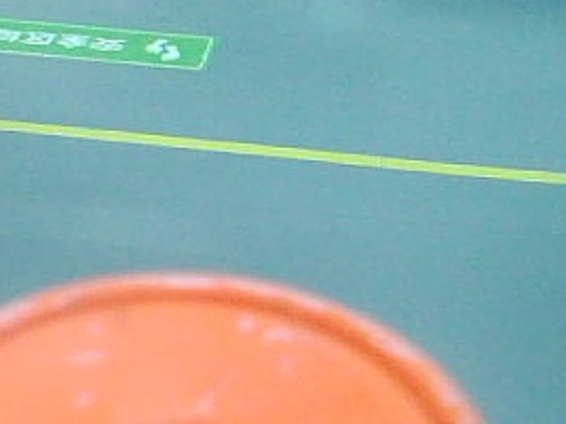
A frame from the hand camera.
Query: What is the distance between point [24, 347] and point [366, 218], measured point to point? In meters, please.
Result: roughly 2.20 m
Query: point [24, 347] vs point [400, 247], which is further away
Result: Point [400, 247] lies farther out.
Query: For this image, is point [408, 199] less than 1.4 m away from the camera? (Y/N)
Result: N.
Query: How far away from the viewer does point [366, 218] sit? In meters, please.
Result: Roughly 2.28 m.
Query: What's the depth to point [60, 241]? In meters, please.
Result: 2.09 m from the camera.
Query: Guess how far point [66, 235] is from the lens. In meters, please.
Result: It's 2.12 m away.
